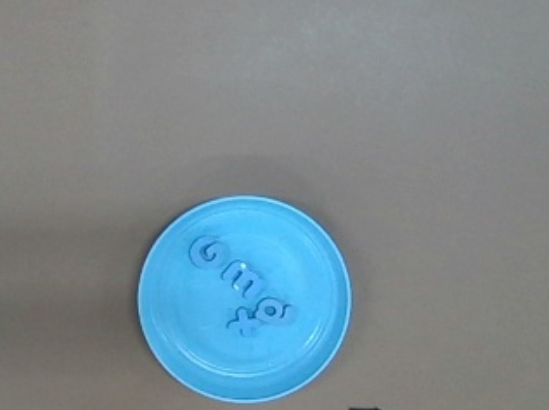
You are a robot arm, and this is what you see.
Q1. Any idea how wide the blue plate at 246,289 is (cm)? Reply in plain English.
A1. 19.7 centimeters, roughly.

